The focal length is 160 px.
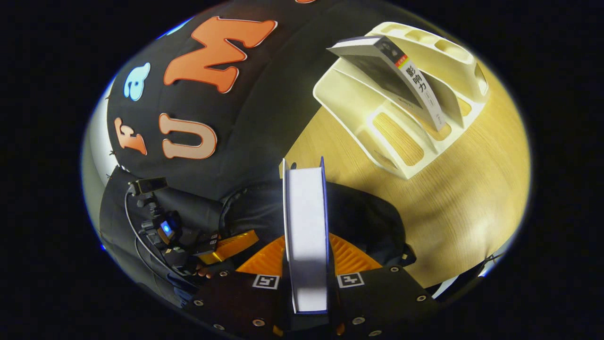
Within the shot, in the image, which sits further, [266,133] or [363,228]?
[266,133]

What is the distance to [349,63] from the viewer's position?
0.230 metres

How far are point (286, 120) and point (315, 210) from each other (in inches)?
23.23

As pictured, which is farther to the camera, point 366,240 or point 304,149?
point 304,149

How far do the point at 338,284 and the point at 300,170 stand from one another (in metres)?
0.104

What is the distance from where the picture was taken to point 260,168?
865 millimetres

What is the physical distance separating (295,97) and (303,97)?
3.5 centimetres

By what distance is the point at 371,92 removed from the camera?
0.294m

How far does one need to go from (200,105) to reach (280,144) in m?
0.441

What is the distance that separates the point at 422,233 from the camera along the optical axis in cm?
19.0

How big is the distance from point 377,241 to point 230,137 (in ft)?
2.201

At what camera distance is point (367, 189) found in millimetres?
336

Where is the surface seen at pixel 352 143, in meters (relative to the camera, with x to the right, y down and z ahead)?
(0.140, -0.099, 0.409)

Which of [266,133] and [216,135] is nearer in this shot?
[216,135]

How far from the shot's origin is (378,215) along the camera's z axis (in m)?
0.248

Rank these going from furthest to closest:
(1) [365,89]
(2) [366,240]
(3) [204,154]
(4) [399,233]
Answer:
(3) [204,154], (1) [365,89], (2) [366,240], (4) [399,233]

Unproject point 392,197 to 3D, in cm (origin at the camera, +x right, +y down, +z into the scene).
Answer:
(18.3, 5.2, 27.1)

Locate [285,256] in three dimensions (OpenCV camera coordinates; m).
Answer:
(-0.014, 0.070, 0.100)

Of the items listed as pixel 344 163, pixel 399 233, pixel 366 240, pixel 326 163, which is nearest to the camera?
pixel 399 233

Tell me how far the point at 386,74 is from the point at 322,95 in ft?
0.530

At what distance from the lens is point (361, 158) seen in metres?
0.372

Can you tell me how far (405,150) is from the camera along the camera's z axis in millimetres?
262

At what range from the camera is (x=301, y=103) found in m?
0.562
